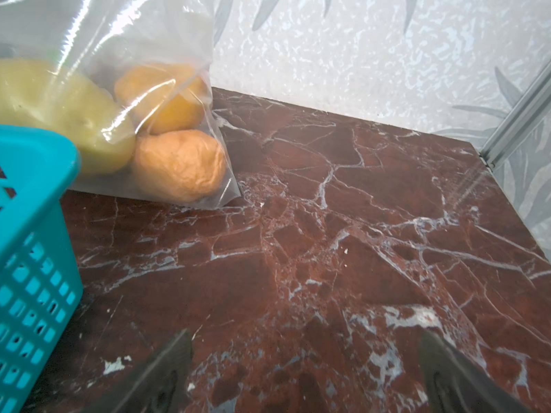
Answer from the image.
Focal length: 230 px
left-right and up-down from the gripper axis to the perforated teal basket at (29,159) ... 0.14 meters to the left; 0.06 meters up
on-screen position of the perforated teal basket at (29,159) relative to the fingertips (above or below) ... above
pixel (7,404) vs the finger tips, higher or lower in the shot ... lower
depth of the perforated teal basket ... 0.12 meters
